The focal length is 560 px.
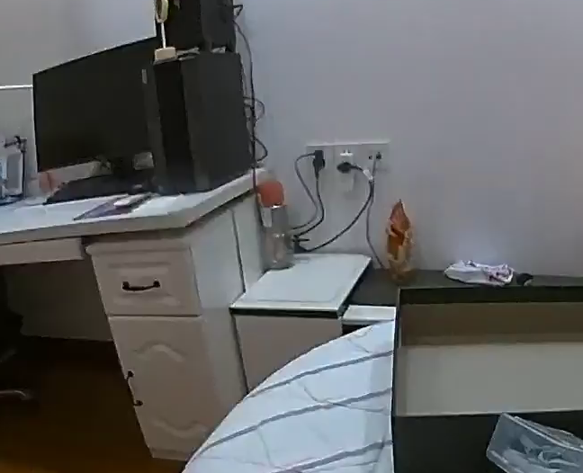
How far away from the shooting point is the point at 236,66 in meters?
1.565

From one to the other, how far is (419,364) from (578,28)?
1266 mm

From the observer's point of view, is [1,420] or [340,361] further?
[1,420]

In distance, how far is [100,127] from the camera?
171.5cm

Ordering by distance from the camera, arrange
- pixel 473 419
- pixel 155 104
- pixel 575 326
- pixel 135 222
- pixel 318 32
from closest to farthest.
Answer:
pixel 473 419 < pixel 575 326 < pixel 135 222 < pixel 155 104 < pixel 318 32

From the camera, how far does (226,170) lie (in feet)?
5.105

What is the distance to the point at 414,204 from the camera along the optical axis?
1620 mm

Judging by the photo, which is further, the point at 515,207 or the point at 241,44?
the point at 241,44

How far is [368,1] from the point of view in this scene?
150.5 centimetres

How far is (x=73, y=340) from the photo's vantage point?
2.276 metres

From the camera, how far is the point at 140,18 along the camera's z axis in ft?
5.777

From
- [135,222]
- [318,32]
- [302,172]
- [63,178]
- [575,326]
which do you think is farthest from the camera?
[63,178]

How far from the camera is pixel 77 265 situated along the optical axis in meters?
2.140

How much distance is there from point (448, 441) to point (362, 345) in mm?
226

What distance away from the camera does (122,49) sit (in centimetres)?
161.6

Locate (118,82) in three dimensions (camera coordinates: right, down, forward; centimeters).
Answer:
(-55.2, -49.9, 165.1)

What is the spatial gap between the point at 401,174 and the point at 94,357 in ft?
4.873

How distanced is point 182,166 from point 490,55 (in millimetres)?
888

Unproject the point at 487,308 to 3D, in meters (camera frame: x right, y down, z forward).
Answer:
(0.204, 0.073, 0.550)

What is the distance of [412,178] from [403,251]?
0.221m

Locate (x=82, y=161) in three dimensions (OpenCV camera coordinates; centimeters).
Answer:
(-70.7, -27.4, 177.5)

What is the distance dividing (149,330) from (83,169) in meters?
0.822

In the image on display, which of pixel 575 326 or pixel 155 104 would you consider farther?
pixel 155 104
